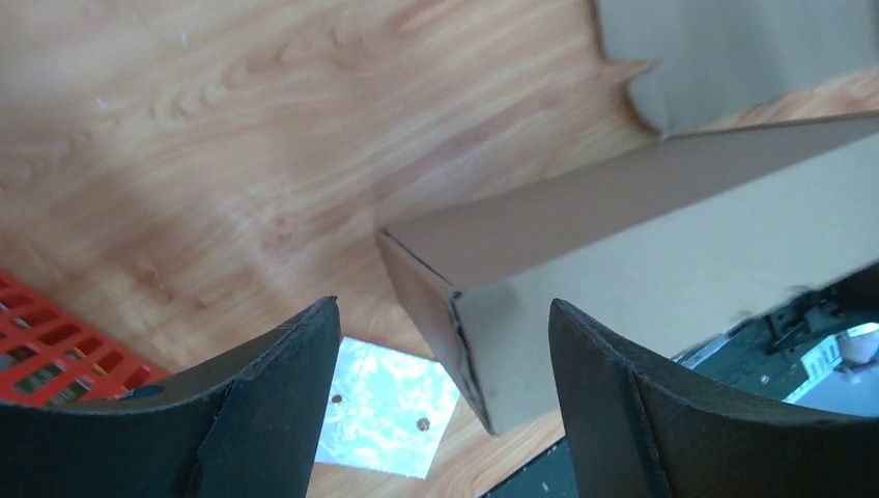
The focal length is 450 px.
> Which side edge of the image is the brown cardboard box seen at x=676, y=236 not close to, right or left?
Left
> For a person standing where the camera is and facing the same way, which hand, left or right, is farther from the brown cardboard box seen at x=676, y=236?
Left
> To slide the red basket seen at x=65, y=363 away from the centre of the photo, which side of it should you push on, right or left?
Right
